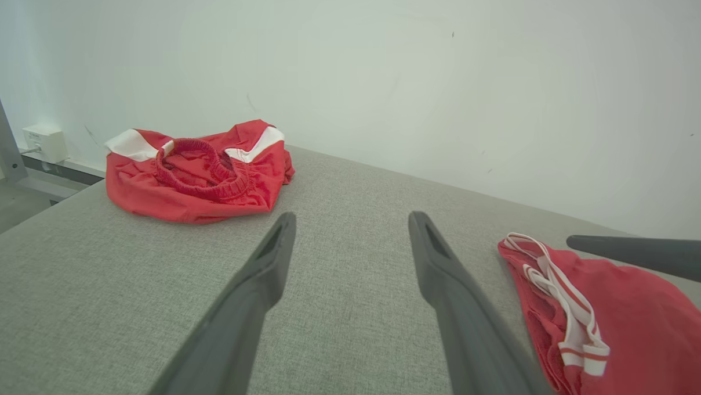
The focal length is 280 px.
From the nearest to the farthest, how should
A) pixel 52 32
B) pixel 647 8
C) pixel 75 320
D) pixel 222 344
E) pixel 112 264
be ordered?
pixel 222 344 → pixel 75 320 → pixel 112 264 → pixel 647 8 → pixel 52 32

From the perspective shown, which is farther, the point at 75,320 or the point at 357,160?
the point at 357,160

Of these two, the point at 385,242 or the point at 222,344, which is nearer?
the point at 222,344

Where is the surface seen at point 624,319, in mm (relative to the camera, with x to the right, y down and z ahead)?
(220, 97, 210)

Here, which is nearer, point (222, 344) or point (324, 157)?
point (222, 344)

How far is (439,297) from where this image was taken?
0.254ft

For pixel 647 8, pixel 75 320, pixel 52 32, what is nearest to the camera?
pixel 75 320

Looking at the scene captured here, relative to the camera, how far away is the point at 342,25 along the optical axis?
579mm

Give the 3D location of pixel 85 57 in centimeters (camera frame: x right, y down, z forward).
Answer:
(-65.9, -34.9, 68.0)

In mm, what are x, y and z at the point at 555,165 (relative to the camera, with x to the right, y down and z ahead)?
(462, -73, 628)

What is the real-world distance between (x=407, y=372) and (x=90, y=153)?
103.6 centimetres

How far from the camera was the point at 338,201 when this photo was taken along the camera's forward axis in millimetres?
354

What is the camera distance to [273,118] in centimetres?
67.5

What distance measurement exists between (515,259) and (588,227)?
0.952 ft

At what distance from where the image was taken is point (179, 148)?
0.335 metres

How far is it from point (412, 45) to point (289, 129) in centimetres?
32.5

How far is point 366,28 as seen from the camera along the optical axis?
57.5cm

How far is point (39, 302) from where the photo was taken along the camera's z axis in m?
0.189

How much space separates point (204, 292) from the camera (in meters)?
0.217

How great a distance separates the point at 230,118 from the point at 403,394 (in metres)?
0.691

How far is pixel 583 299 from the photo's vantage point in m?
0.214

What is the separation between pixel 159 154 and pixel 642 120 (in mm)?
864

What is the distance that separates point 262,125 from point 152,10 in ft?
1.693
